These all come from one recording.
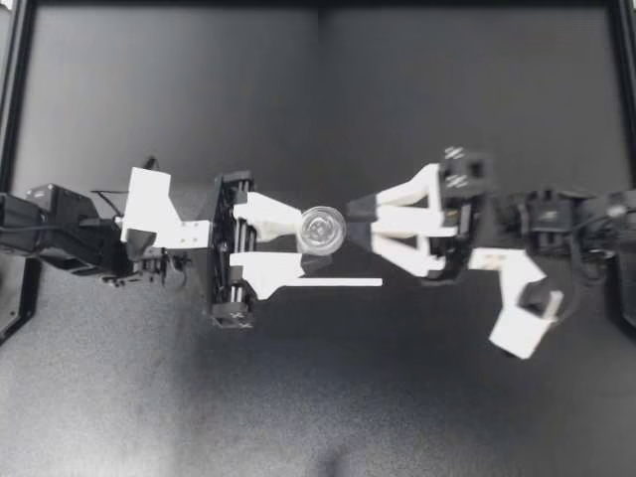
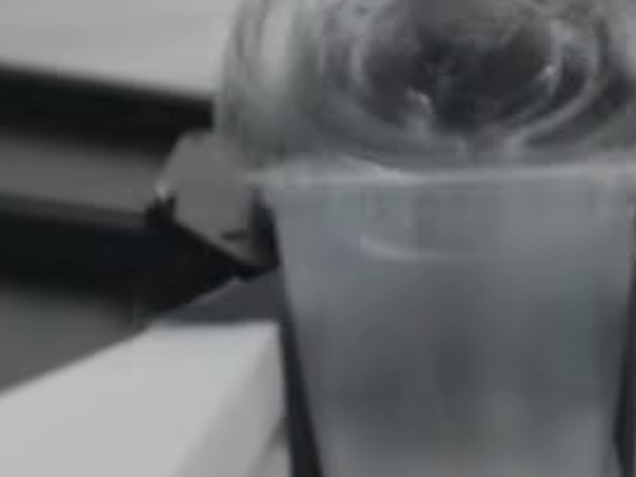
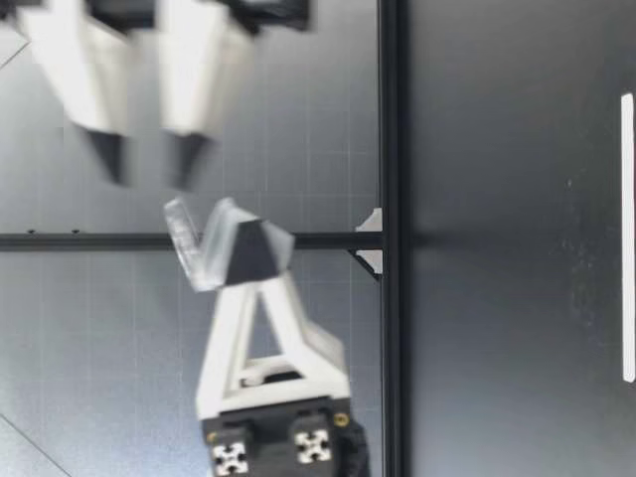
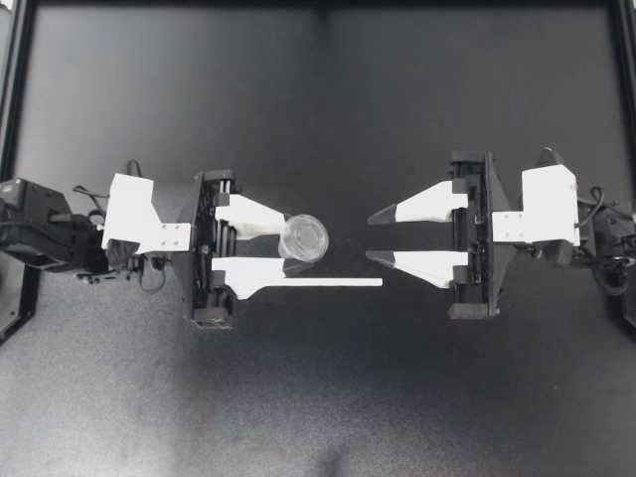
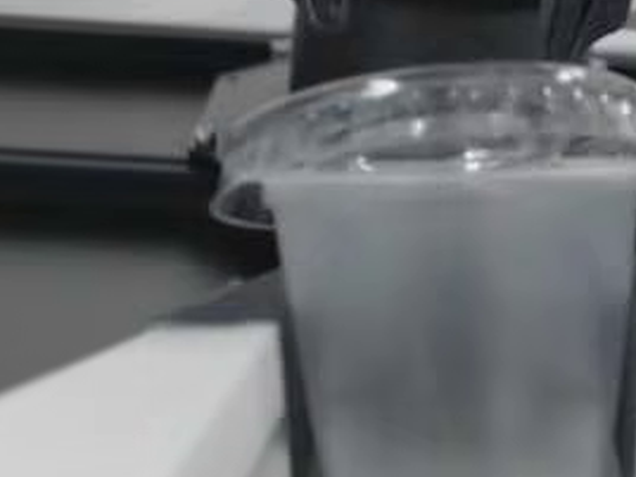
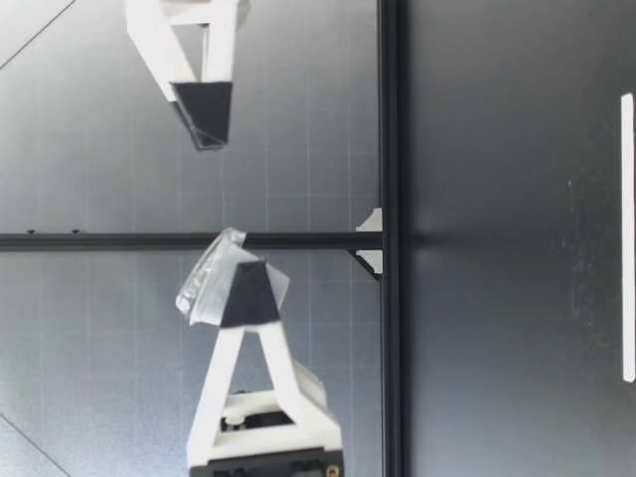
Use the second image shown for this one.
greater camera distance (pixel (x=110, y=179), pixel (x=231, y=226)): Pixel (x=110, y=179).
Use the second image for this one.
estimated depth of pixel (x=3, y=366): 49.1 cm.
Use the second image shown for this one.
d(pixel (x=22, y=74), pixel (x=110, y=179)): 10.5 cm.
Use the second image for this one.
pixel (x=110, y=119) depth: 73.0 cm.
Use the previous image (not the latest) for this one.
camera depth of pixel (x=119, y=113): 69.4 cm.
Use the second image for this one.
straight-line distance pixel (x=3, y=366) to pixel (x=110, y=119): 25.8 cm.
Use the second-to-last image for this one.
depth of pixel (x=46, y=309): 52.1 cm.
